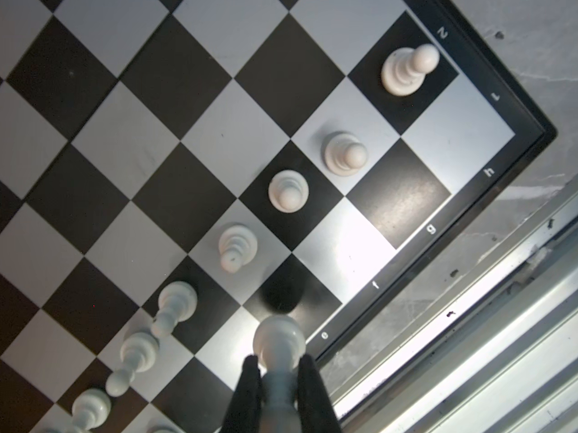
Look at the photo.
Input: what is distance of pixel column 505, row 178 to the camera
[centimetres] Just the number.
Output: 12.9
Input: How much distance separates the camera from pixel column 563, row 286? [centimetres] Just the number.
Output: 16.1
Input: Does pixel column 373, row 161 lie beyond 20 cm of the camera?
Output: No.
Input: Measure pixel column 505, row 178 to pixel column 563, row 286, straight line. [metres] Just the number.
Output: 0.076
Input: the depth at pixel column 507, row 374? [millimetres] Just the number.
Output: 171
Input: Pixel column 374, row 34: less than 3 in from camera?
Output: No.
